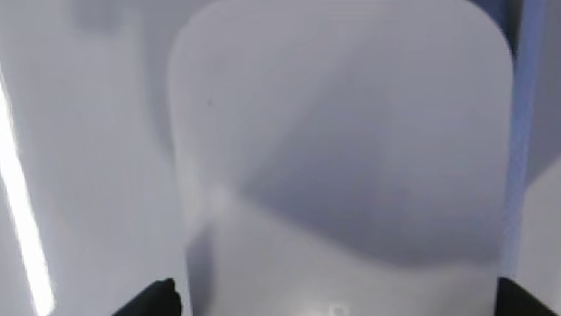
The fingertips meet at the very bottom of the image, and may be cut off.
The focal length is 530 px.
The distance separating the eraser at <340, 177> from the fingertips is 3.5 cm.
